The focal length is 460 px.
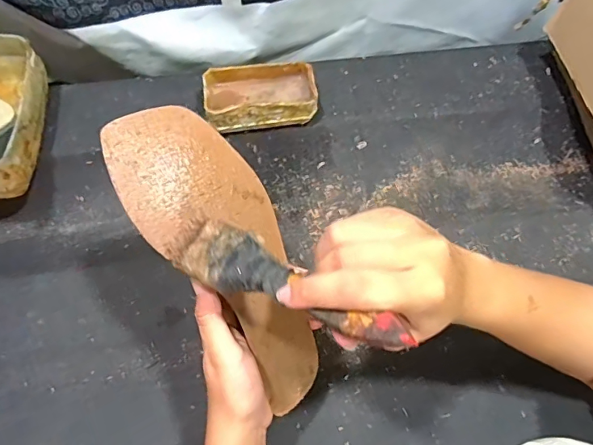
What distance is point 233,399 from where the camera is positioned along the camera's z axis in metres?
0.293

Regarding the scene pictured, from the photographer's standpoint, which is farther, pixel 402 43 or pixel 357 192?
pixel 402 43

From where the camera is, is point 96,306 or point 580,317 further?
point 96,306

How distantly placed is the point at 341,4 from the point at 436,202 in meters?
0.418

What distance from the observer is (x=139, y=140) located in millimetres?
293

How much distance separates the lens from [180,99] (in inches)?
21.61

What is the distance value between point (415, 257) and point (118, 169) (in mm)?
187

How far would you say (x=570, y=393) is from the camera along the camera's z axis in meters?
0.424

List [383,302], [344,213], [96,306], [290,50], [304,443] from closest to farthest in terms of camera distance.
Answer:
[383,302]
[304,443]
[96,306]
[344,213]
[290,50]

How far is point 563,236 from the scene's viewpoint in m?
0.486

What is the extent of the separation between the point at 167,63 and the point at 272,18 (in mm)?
183

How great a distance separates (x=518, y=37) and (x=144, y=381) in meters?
0.810

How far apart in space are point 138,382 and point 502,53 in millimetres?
572

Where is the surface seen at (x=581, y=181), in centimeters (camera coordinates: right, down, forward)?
(34.0, -4.8, 54.3)

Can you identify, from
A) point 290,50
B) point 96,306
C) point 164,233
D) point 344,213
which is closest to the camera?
point 164,233

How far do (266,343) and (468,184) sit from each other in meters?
0.343

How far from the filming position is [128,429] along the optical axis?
1.353ft

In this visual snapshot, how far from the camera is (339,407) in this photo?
1.372ft

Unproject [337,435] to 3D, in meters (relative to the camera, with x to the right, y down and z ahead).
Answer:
(0.037, 0.191, 0.409)

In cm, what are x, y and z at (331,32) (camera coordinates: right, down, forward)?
(6.1, -33.2, 79.7)

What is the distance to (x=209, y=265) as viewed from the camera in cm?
26.2

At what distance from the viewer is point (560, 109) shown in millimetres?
563

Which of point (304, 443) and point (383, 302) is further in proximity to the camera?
point (304, 443)
